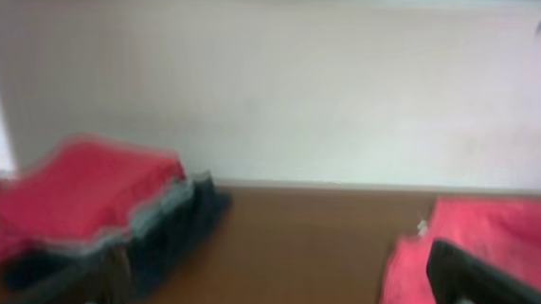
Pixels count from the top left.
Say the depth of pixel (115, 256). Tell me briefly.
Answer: Roughly 9.0 centimeters.
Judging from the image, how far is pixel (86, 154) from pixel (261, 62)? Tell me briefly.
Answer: I'd say 32.9 centimeters.
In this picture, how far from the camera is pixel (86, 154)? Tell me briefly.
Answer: 45.9 centimeters from the camera.
